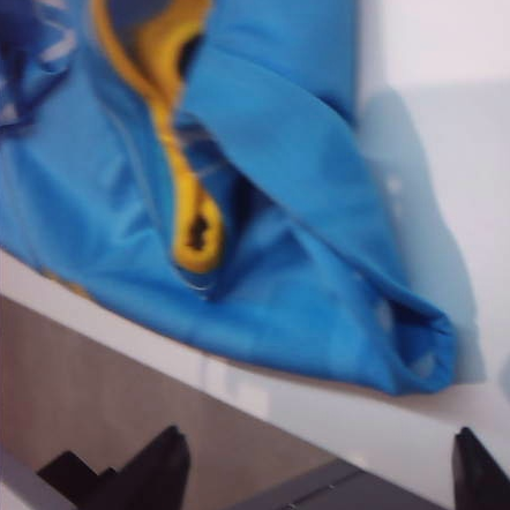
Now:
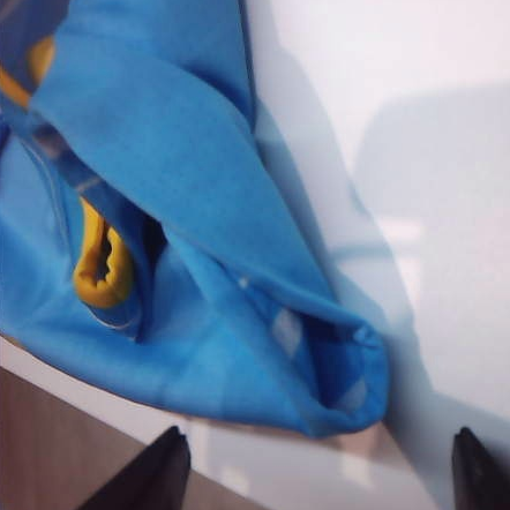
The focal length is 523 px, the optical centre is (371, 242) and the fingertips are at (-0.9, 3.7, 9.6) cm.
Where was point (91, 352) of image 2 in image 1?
[164, 306]
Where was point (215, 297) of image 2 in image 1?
[335, 284]
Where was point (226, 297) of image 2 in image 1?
[344, 285]
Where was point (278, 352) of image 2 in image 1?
[381, 333]
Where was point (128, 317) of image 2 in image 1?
[209, 281]
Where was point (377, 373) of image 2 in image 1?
[449, 353]
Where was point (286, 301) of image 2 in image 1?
[388, 293]
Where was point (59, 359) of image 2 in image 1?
[129, 309]
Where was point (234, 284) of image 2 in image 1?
[350, 276]
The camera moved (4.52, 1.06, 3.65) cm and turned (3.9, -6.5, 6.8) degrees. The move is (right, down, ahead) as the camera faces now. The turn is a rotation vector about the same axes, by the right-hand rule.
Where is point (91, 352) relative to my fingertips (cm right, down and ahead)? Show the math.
In image 1: (164, 306)
Lens distortion: small
With the camera's turn undone = (164, 306) rotated by (-3.9, 6.5, -6.8) degrees = (239, 360)
Disparity in x = 239 - 91 = 148 px
Pixels from centre = 239 - 371 = -132 px
Depth = (focal length * move right - pixels from centre * move ahead) / disparity = (523 * 4.52 - (-132) * 3.65) / 148 = (2363.96 - (-481.8)) / 148 = 2845.76 / 148 = 19.2 cm
Right of the camera = (x - centre x) * depth / focal length = (91 - 371) * 19.2 / 523 = -10.3 cm
Down from the camera = (y - centre y) * depth / focal length = (352 - 242) * 19.2 / 523 = 4.0 cm
Offset = (right, down, depth) - fingertips = (-10.3, 4.0, 19.2) - (-0.9, 3.7, 9.6) = (-9.4, 0.3, 9.6) cm
Is that point where the fingertips would close? no
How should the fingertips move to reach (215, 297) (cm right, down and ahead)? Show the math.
In image 1: (335, 284)
Lens distortion: small
With the camera's turn undone = (335, 284) rotated by (-3.9, 6.5, -6.8) degrees = (402, 320)
Disparity in x = 402 - 215 = 187 px
Pixels from centre = 402 - 371 = 31 px
Depth = (focal length * move right - pixels from centre * move ahead) / disparity = (523 * 4.52 - 31 * 3.65) / 187 = (2363.96 - 113.15) / 187 = 2250.81 / 187 = 12.0 cm
Right of the camera = (x - centre x) * depth / focal length = (215 - 371) * 12.0 / 523 = -3.6 cm
Down from the camera = (y - centre y) * depth / focal length = (297 - 242) * 12.0 / 523 = 1.3 cm
Offset = (right, down, depth) - fingertips = (-3.6, 1.3, 12.0) - (-0.9, 3.7, 9.6) = (-2.7, -2.4, 2.4) cm
Is that point where the fingertips would close? no
